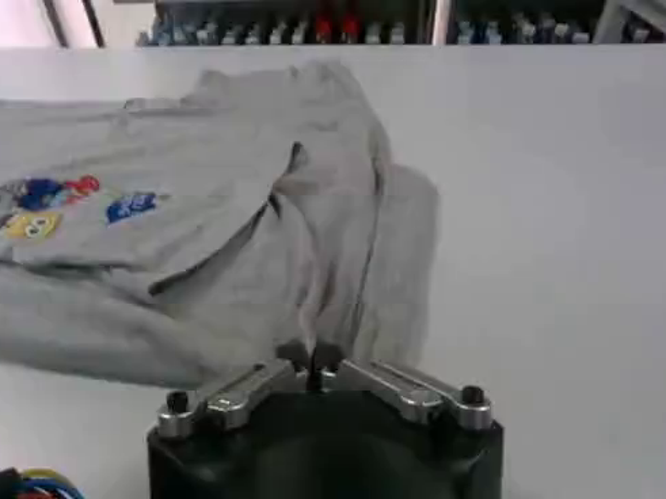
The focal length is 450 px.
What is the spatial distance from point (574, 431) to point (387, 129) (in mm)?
297

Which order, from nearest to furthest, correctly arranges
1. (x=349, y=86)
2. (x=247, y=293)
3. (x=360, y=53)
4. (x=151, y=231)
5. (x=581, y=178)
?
1. (x=247, y=293)
2. (x=151, y=231)
3. (x=581, y=178)
4. (x=349, y=86)
5. (x=360, y=53)

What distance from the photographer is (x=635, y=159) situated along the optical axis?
38.1 cm

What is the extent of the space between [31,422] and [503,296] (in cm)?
26.1

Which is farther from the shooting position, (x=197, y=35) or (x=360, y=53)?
(x=197, y=35)

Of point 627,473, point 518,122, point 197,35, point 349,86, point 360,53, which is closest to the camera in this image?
point 627,473

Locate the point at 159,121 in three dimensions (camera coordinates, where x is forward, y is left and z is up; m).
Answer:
(0.441, 0.175, 0.129)

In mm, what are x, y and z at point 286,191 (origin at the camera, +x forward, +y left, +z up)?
(333, 35, 43)

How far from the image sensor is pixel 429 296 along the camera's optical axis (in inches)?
10.63

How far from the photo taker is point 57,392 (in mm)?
217

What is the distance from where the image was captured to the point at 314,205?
32.1 centimetres

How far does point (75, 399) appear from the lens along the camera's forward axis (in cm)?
21.4

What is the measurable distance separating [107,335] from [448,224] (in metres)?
0.229

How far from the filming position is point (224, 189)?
340 millimetres

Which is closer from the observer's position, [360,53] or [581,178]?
[581,178]

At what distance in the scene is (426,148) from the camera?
1.307 ft

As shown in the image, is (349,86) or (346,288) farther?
(349,86)

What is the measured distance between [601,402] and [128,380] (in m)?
0.234

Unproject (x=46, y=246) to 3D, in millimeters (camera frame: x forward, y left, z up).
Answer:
(284, 191, 2)

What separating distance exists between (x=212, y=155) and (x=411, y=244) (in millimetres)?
195

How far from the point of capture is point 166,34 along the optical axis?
1.405 meters

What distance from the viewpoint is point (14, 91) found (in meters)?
0.532

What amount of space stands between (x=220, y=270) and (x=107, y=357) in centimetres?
8.1
